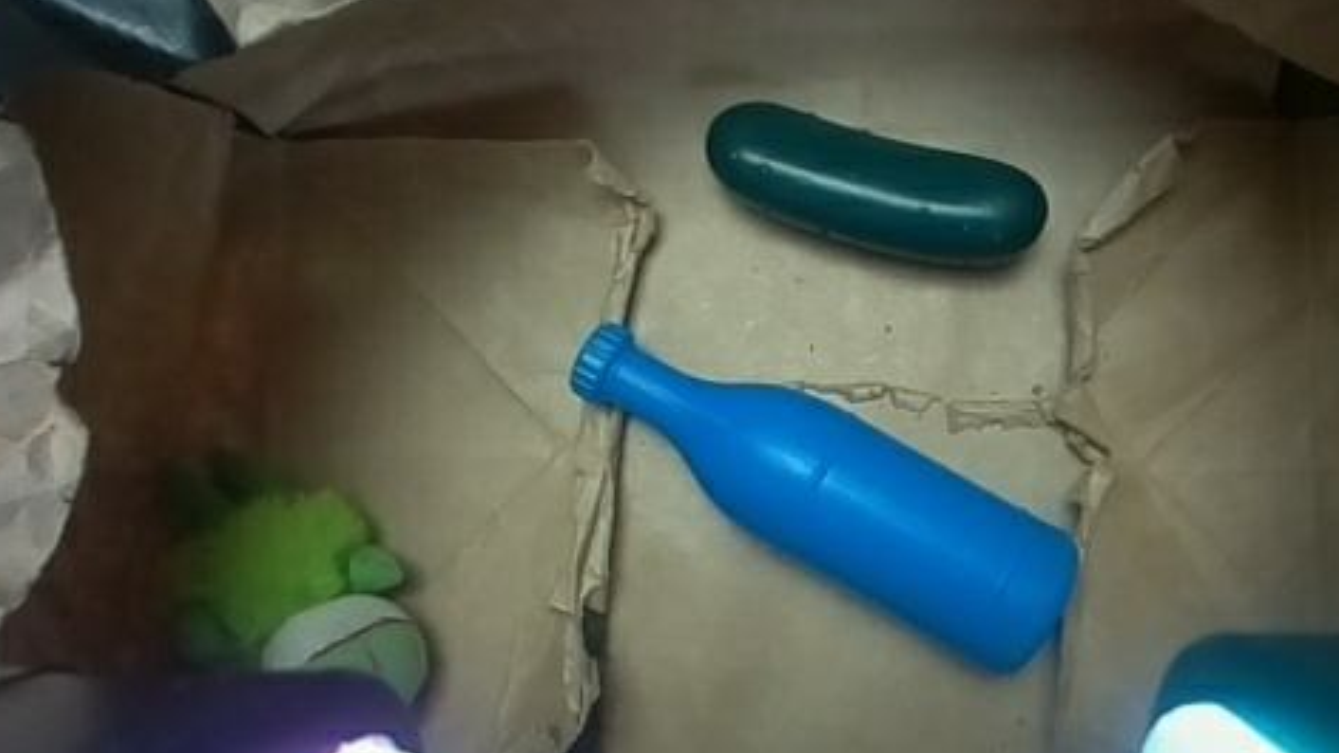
> gripper aperture needed for the dark teal capsule?
23 mm.
> What's the real length of the dark teal capsule, longest dimension?
71 mm.
> distance from the paper bag at (126,362) to the blue bottle at (840,507)?
149 mm.
